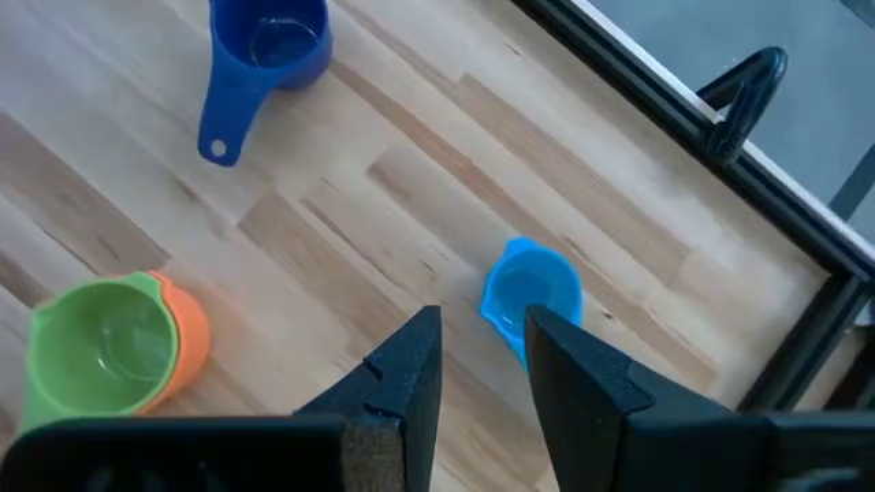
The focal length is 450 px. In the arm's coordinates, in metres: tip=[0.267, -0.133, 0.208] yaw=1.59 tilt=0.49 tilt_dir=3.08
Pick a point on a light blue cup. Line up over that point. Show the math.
Light blue cup: at (533, 278)
Going straight down, the gripper lands at: (449, 311)
Gap right in the image ≈ 0.057 m
Gap up in the image ≈ 0.024 m
Image right, in the arm's axes = (cos(yaw), sin(yaw)) = (cos(1.59), sin(1.59)) = (-0.019, 1.000)
Image up, in the arm's axes = (-sin(yaw), cos(yaw)) = (-1.000, -0.019)
Move = gap right · image right + gap up · image up = 0.057 · (-0.019, 1.000) + 0.024 · (-1.000, -0.019) = (-0.025, 0.057) m
Target = tip + move = (0.267, -0.133) + (-0.025, 0.057) = (0.242, -0.076) m
Length of the move = √((-0.025)² + 0.057²) = 0.062 m
Lined up before moving (within 0.02 m)? 0.062 ≥ 0.02, so no
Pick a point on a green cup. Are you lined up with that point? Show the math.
Green cup: at (104, 336)
Going straight down, the gripper lands at: (449, 311)
Gap right in the image ≈ -0.231 m
Gap up in the image ≈ -0.017 m
Image right, in the arm's axes = (cos(yaw), sin(yaw)) = (cos(1.59), sin(1.59)) = (-0.019, 1.000)
Image up, in the arm's axes = (-sin(yaw), cos(yaw)) = (-1.000, -0.019)
Move = gap right · image right + gap up · image up = -0.231 · (-0.019, 1.000) + (-0.017) · (-1.000, -0.019) = (0.021, -0.231) m
Target = tip + move = (0.267, -0.133) + (0.021, -0.231) = (0.288, -0.364) m
Length of the move = √(0.021² + (-0.231)²) = 0.232 m
Lined up (within 0.02 m)? 0.232 ≥ 0.02, so no
